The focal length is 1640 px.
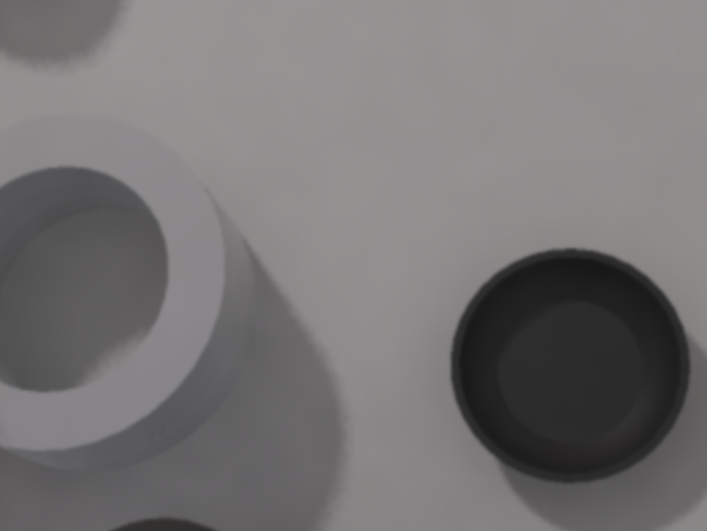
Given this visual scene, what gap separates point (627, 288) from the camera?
54.3 centimetres

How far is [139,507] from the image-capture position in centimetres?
56.1

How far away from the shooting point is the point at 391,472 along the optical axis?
551 millimetres

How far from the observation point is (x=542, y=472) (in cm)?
52.7

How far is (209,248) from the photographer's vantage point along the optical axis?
0.530 m

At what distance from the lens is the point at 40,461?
55.5 cm
